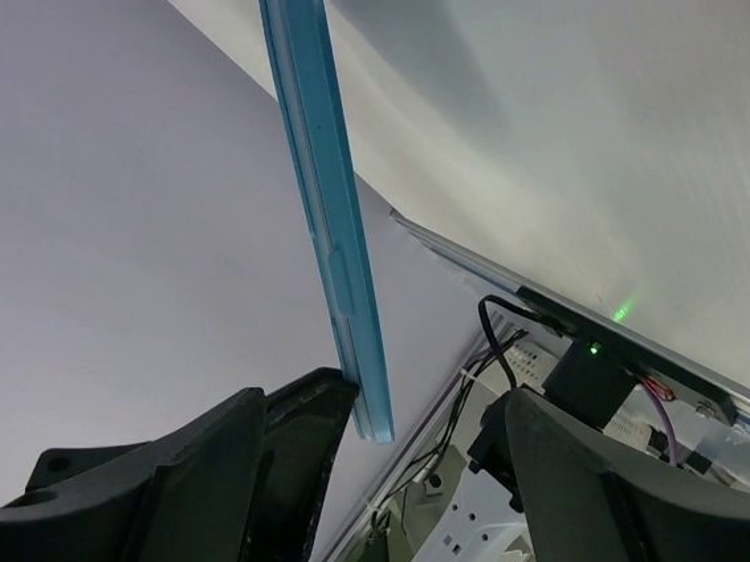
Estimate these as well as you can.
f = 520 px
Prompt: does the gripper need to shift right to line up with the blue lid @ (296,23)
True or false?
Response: false

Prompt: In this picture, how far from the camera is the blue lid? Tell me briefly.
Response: Roughly 12.6 cm.

